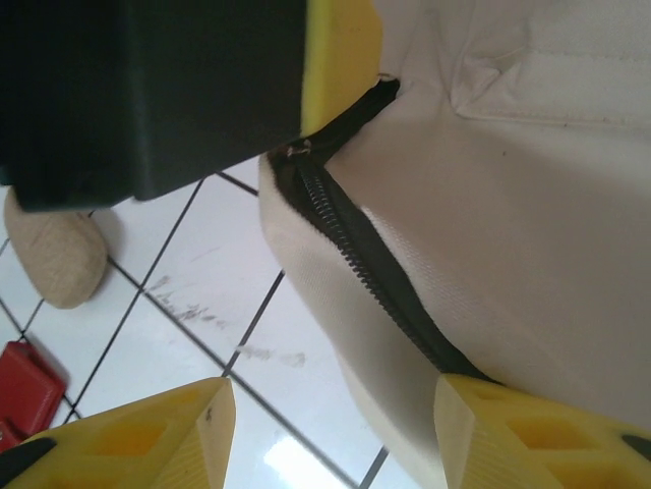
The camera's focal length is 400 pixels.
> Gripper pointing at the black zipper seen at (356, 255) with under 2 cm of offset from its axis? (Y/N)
N.
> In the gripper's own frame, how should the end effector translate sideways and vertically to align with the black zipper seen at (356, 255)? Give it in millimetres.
The gripper should go 5 mm right and 32 mm up.
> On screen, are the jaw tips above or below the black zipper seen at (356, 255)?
The jaw tips appear below the black zipper seen at (356, 255) in the picture.
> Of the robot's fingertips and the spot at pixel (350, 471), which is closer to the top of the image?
The robot's fingertips are nearer the top of the image than the spot at pixel (350, 471).
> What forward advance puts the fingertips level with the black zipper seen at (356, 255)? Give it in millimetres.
Estimated 10 mm.
